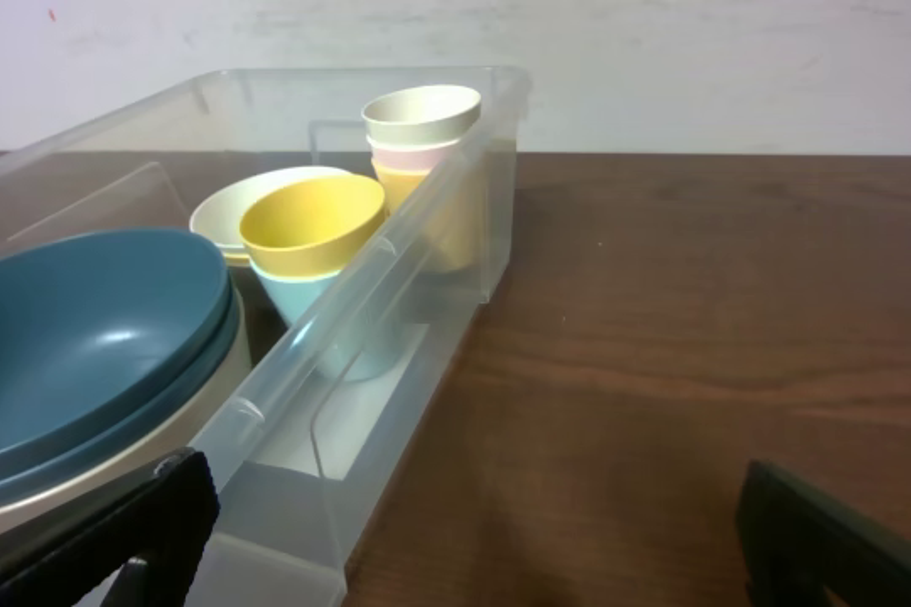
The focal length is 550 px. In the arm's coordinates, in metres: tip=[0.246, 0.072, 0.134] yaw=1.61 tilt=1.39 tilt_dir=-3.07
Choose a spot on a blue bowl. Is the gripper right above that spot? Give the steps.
Blue bowl: pixel (73, 326)
Spot straight below the gripper: below the image
Error right in the image ≈ -0.238 m
Error up in the image ≈ 0.184 m
Image right, in the arm's axes = (cos(yaw), sin(yaw)) = (cos(1.61), sin(1.61)) = (-0.039, 0.999)
Image up, in the arm's axes = (-sin(yaw), cos(yaw)) = (-0.999, -0.039)
Move = error right × image right + error up × image up = -0.238 × (-0.039, 0.999) + 0.184 × (-0.999, -0.039) = (-0.175, -0.245) m
New position = tip + move = (0.246, 0.072) + (-0.175, -0.245) = (0.071, -0.173) m
Length of the move = √((-0.175)² + (-0.245)²) = 0.301 m
Lined up (within 0.02 m)? 0.301 ≥ 0.02, so no
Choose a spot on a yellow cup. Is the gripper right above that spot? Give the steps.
Yellow cup: pixel (312, 221)
Spot straight below the gripper: below the image
Error right in the image ≈ -0.091 m
Error up in the image ≈ 0.206 m
Image right, in the arm's axes = (cos(yaw), sin(yaw)) = (cos(1.61), sin(1.61)) = (-0.039, 0.999)
Image up, in the arm's axes = (-sin(yaw), cos(yaw)) = (-0.999, -0.039)
Move = error right × image right + error up × image up = -0.091 × (-0.039, 0.999) + 0.206 × (-0.999, -0.039) = (-0.202, -0.099) m
New position = tip + move = (0.246, 0.072) + (-0.202, -0.099) = (0.044, -0.027) m
Length of the move = √((-0.202)² + (-0.099)²) = 0.225 m
Lined up (within 0.02 m)? 0.225 ≥ 0.02, so no
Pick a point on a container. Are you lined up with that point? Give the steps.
Container: pixel (306, 437)
Spot straight below the gripper: below the image
Error right in the image ≈ -0.057 m
Error up in the image ≈ 0.057 m
Image right, in the arm's axes = (cos(yaw), sin(yaw)) = (cos(1.61), sin(1.61)) = (-0.039, 0.999)
Image up, in the arm's axes = (-sin(yaw), cos(yaw)) = (-0.999, -0.039)
Move = error right × image right + error up × image up = -0.057 × (-0.039, 0.999) + 0.057 × (-0.999, -0.039) = (-0.055, -0.059) m
New position = tip + move = (0.246, 0.072) + (-0.055, -0.059) = (0.191, 0.013) m
Length of the move = √((-0.055)² + (-0.059)²) = 0.081 m
Lined up (within 0.02 m)? 0.081 ≥ 0.02, so no
